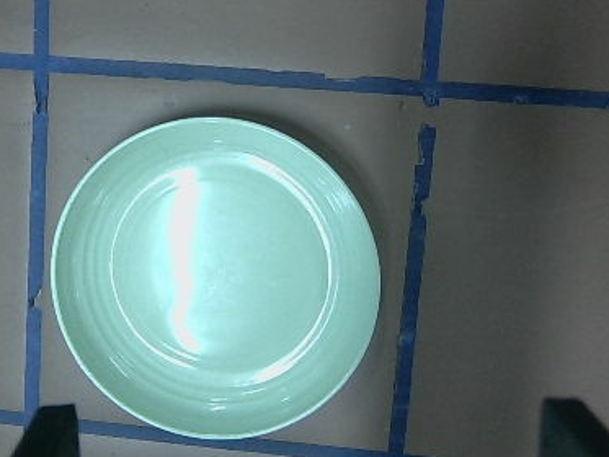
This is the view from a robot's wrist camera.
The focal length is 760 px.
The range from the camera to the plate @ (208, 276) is 48.2 cm.
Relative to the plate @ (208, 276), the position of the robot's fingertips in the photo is lower.
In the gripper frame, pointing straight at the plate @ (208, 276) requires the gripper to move down.
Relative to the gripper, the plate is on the left.
